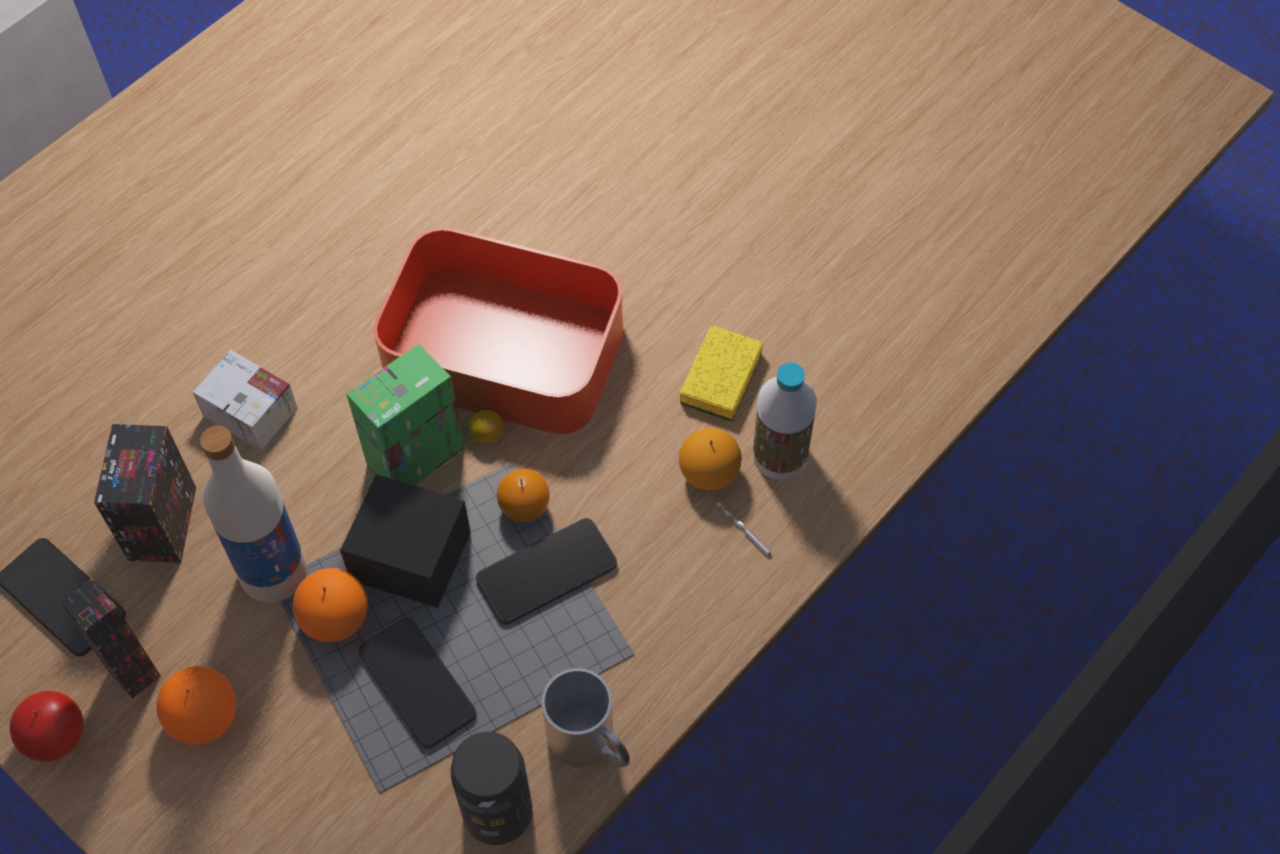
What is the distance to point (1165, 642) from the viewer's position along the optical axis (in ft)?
6.241

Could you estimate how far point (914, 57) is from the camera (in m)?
2.341

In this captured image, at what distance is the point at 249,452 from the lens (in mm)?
2040

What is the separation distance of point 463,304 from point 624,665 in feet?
1.687

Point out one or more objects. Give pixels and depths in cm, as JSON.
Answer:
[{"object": "box", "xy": [245, 399], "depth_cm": 201.1}, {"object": "ball", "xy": [486, 427], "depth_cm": 201.3}]

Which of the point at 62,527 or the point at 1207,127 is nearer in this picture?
the point at 62,527

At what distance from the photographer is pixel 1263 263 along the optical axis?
3.078 metres

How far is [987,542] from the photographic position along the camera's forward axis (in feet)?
9.207

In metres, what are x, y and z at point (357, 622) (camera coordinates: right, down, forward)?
(-0.305, 0.211, 1.882)

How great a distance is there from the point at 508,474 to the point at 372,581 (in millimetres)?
192

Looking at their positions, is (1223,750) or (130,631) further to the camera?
(1223,750)

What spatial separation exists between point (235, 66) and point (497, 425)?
69.1 centimetres

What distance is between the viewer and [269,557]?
6.080 ft

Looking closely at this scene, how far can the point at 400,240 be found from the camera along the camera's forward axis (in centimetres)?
219.3

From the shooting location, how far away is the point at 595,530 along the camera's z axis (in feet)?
6.479

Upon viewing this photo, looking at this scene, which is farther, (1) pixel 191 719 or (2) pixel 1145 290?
(2) pixel 1145 290

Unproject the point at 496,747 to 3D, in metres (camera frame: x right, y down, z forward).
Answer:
(-0.140, 0.313, 1.700)

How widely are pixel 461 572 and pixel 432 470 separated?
13.6cm
